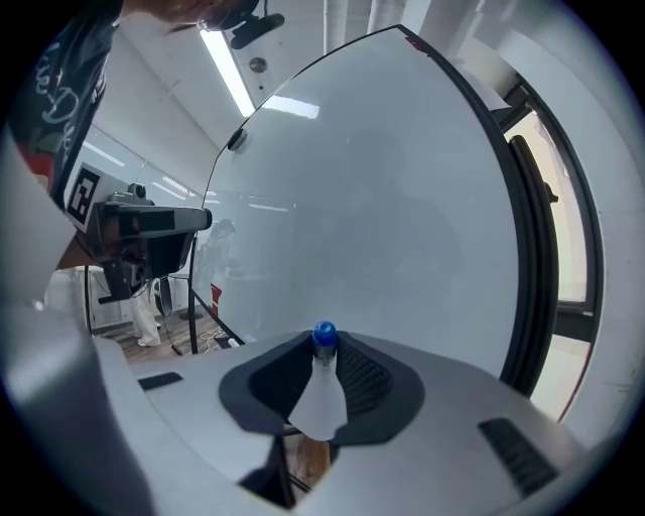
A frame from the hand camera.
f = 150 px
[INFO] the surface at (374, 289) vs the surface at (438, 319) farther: surface at (374, 289)
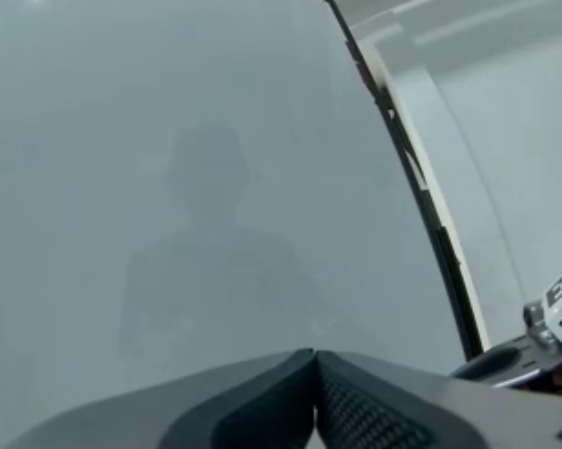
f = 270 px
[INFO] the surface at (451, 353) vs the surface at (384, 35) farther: surface at (384, 35)
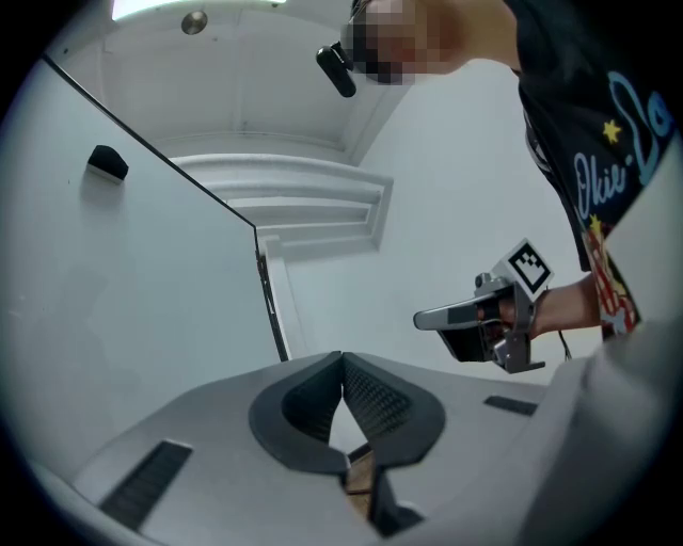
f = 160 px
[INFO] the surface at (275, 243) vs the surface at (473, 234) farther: surface at (275, 243)
